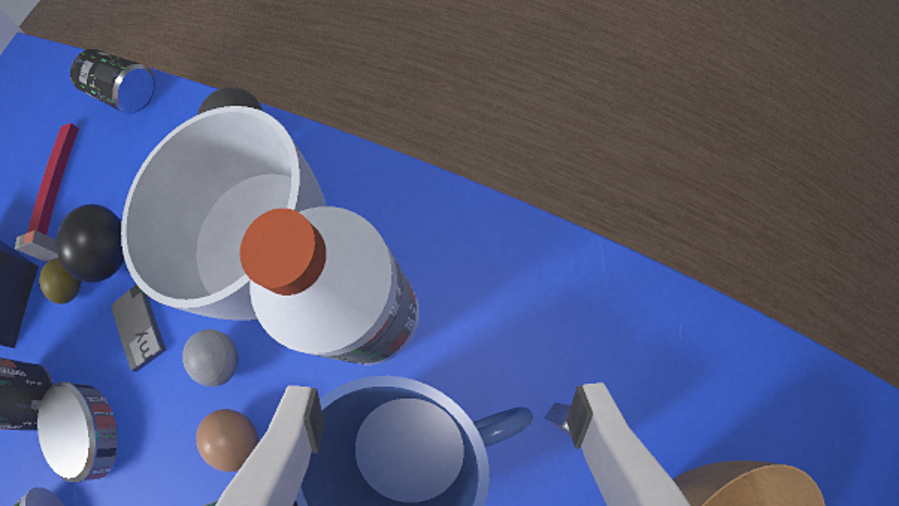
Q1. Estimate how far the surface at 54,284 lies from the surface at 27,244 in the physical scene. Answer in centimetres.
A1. 6

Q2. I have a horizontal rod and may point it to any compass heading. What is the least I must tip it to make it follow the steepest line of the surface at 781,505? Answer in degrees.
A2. 81

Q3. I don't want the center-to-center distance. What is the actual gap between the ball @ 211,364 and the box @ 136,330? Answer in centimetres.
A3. 4

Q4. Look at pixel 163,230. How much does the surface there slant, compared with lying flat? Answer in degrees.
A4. 86

